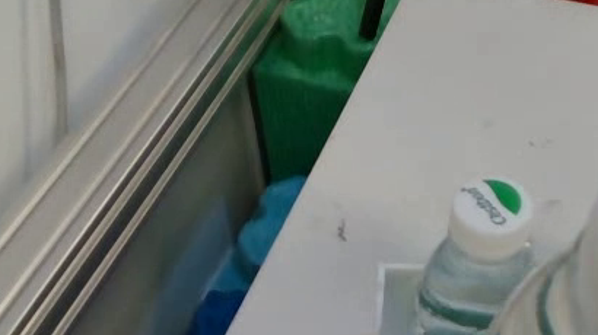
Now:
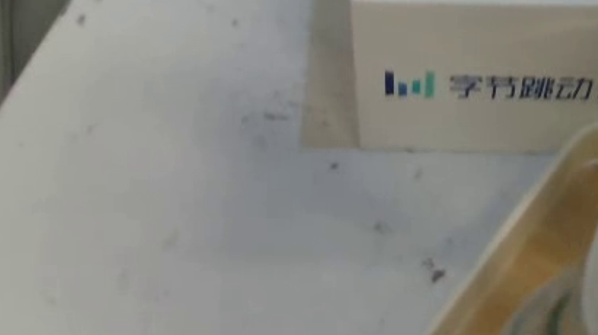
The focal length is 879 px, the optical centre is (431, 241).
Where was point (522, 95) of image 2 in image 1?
out of view
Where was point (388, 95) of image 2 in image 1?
out of view
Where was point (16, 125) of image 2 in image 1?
out of view
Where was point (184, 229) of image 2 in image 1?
out of view
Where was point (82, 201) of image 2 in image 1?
out of view
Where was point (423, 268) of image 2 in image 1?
out of view
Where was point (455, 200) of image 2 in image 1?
out of view
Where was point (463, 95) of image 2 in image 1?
out of view
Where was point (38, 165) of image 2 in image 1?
out of view
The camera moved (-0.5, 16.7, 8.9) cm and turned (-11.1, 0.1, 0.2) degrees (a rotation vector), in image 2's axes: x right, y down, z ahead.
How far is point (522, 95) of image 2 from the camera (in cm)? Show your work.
Same point in image 1: out of view, so can't triangulate
Depth by eye ≈ 31.4 cm
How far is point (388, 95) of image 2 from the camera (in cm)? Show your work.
Same point in image 1: out of view, so can't triangulate
Depth by eye ≈ 31.5 cm
